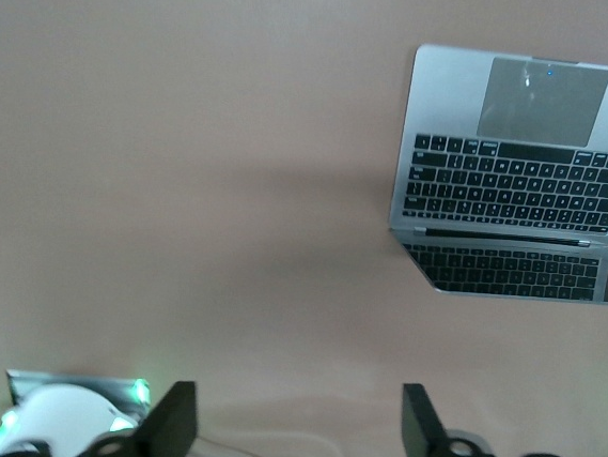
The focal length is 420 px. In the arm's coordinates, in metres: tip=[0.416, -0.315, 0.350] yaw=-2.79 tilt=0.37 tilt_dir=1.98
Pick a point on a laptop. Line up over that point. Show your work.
Laptop: at (526, 152)
Going straight down, the gripper lands at: (308, 159)
Error right in the image ≈ 0.256 m
Error up in the image ≈ 0.003 m
Image right, in the arm's axes = (cos(yaw), sin(yaw)) = (cos(-2.79), sin(-2.79)) = (-0.939, -0.344)
Image up, in the arm's axes = (-sin(yaw), cos(yaw)) = (0.344, -0.939)
Move = error right × image right + error up × image up = 0.256 × (-0.939, -0.344) + 0.003 × (0.344, -0.939) = (-0.239, -0.091) m
New position = tip + move = (0.416, -0.315) + (-0.239, -0.091) = (0.177, -0.406) m
Length of the move = √((-0.239)² + (-0.091)²) = 0.256 m
Lined up already (within 0.02 m)? 0.256 ≥ 0.02, so no
